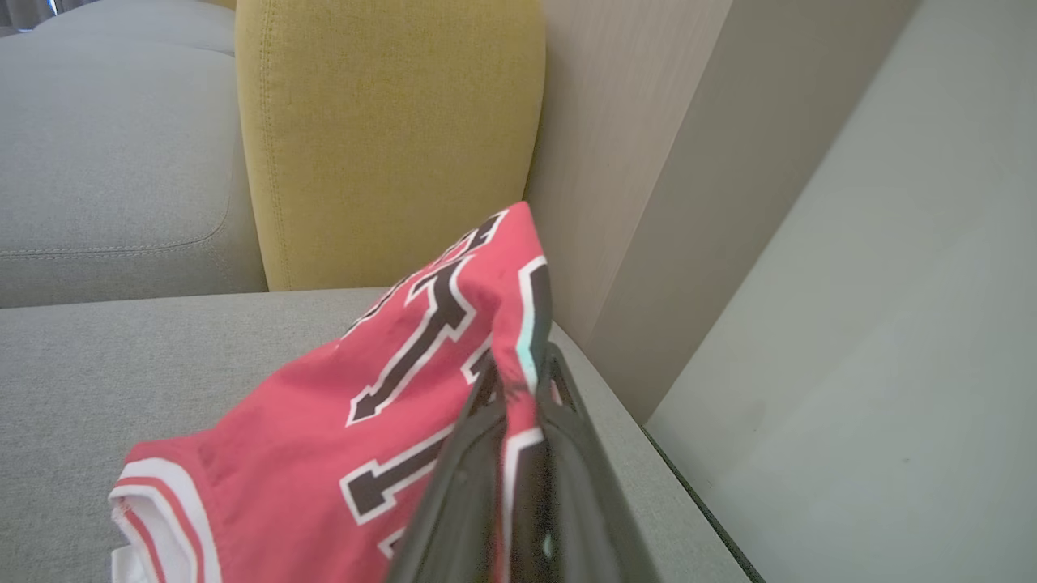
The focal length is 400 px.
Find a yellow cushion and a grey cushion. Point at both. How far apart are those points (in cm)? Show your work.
Yellow cushion: at (390, 87), depth ≈ 36.5 cm
Grey cushion: at (127, 371), depth ≈ 25.3 cm
Offset across the image ≈ 28.6 cm
Depth offset = 36.5 - 25.3 = 11.2 cm
Straight-line distance = sqrt(offset across the image^2 + depth offset^2) = sqrt(28.6^2 + 11.2^2) = 30.7 cm
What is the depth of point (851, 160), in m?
0.395
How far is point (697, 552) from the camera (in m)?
0.261
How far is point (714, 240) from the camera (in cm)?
44.4
